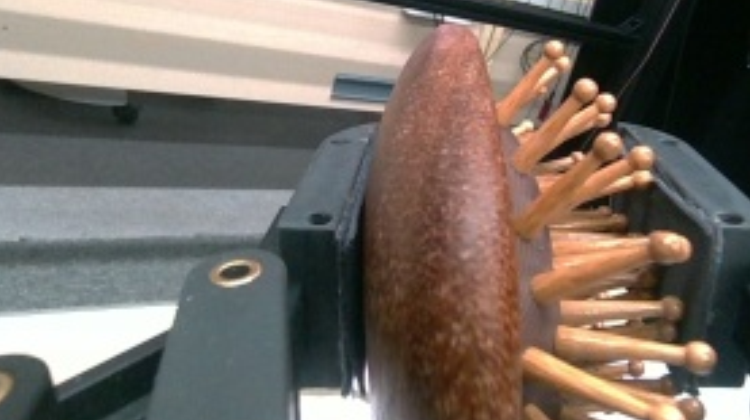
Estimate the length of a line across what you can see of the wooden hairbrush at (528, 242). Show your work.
Real span ≈ 4.4 cm
Opposite edges: (363, 245), (685, 240)
Apparent span = √((685 - 363)² + (245 - 240)²) = 322 px
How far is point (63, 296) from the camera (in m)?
1.10
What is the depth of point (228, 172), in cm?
161.5
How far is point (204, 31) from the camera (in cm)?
120.8
